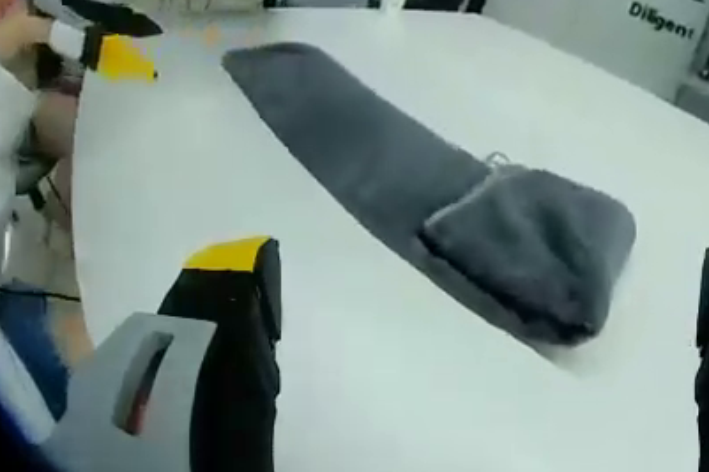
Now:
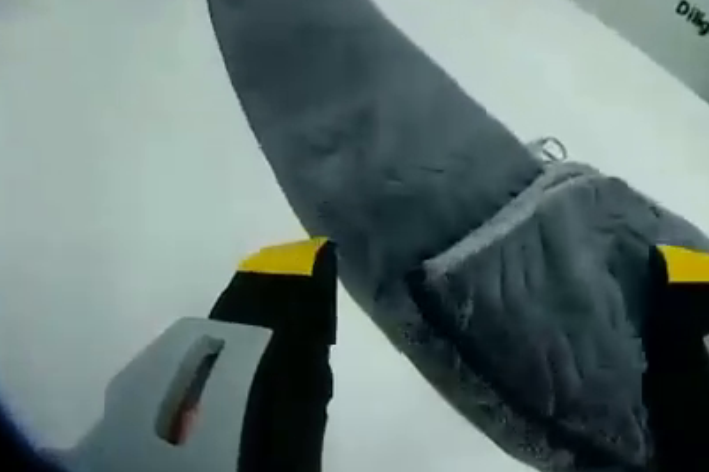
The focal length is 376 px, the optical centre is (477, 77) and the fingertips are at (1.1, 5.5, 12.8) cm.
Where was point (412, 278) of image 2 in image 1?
[419, 232]
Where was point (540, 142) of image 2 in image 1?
[489, 157]
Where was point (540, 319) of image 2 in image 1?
[490, 243]
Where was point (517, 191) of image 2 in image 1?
[473, 184]
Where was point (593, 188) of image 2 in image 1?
[522, 177]
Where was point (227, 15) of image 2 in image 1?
[271, 112]
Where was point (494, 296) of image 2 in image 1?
[461, 233]
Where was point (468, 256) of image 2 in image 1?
[445, 214]
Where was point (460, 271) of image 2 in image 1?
[441, 221]
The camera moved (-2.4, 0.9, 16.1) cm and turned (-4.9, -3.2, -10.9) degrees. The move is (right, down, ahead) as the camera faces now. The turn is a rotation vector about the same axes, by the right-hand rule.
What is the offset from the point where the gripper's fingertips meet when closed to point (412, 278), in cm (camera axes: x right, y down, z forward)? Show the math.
Same point in image 1: (419, 232)
Lens distortion: significant, but it mostly cancels in the depth
Without the rotation = (419, 232) rotated by (4.9, 3.2, 10.9) degrees = (417, 183)
Disparity in y = 183 - 278 = -95 px
Pixels from centre = 183 - 77 = 106 px
Depth = (focal length * move down - pixels from centre * move ahead) / disparity = (376 * 0.9 - 106 * 16.1) / (-95) = (338.4 - 1706.6) / (-95) = -1368.2 / (-95) = 14.4 cm
Right of the camera ~ -2.8 cm
Down from the camera ~ 8.7 cm
Offset = (right, down, depth) - fingertips = (-2.8, 8.7, 14.4) - (1.1, 5.5, 12.8) = (-3.9, 3.2, 1.6) cm
Between the fingers? no
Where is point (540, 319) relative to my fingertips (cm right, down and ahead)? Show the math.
Same point in image 1: (490, 243)
Lens distortion: too large to triangulate
Depth by eye ~ 13.4 cm
Right of the camera ~ 2.7 cm
Down from the camera ~ 10.3 cm
Offset = (right, down, depth) - fingertips = (2.7, 10.3, 13.4) - (1.1, 5.5, 12.8) = (1.6, 4.8, 0.6) cm
Between the fingers? no
